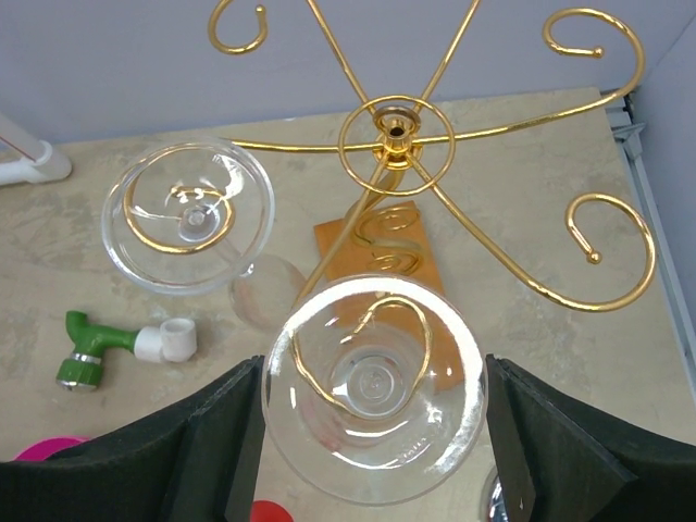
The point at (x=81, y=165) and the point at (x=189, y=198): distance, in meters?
Straight-line distance, the point at (x=81, y=165) to the point at (x=189, y=198): 0.508 meters.

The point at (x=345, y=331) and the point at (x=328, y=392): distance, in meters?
Straight-line distance, the point at (x=345, y=331) to the point at (x=328, y=392): 0.020 meters.

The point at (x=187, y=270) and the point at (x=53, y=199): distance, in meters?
Straight-line distance, the point at (x=187, y=270) to the point at (x=53, y=199): 0.515 meters.

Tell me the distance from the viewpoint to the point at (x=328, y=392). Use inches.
The distance from the camera to the point at (x=328, y=392) is 5.8 inches.

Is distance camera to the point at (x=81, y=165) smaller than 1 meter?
Yep.

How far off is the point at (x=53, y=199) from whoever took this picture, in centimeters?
The distance between the lens and the point at (x=53, y=199) is 61.1 centimeters.

